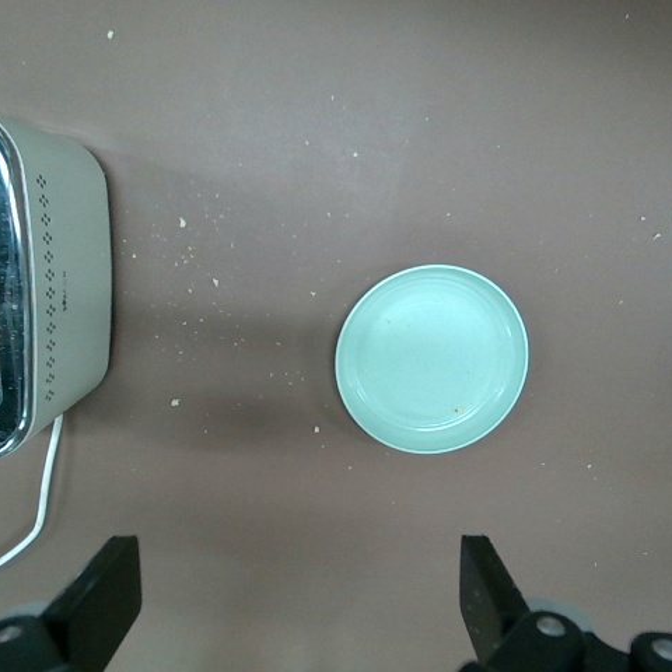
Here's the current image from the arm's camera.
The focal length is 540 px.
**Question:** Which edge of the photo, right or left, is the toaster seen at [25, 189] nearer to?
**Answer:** left

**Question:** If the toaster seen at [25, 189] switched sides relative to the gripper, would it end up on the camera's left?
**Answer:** no

